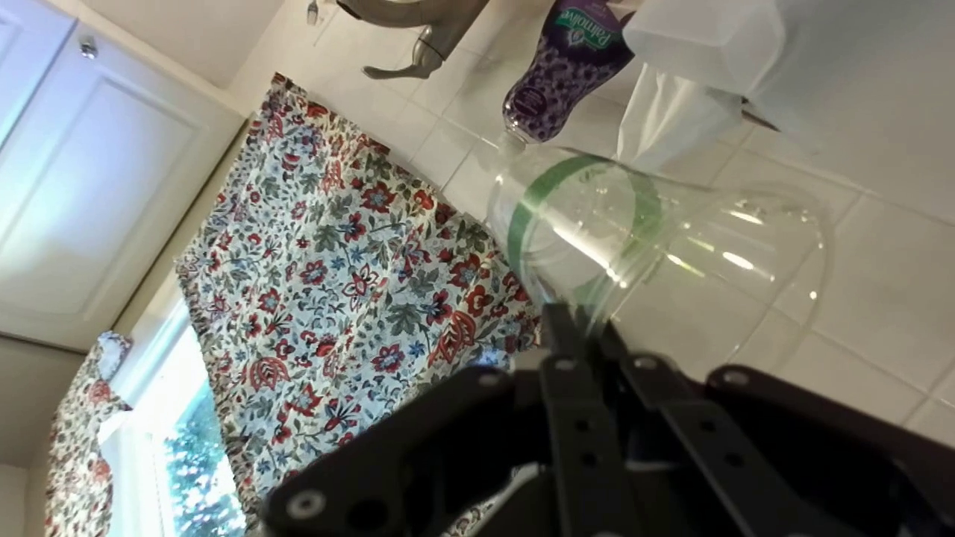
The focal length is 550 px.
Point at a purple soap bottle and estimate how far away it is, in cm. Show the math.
Location: (562, 71)
Opposite edges: (536, 47), (604, 82)
Apparent size = √((604 − 536)² + (82 − 47)²) = 76 px
Physical size ≈ 8.2 cm
Distance from the camera = focal length × physical size / apparent size = 550 × 8.2 / 76 = 59.3 cm
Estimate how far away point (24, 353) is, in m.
1.559
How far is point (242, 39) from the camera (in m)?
1.800
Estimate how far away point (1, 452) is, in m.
1.648
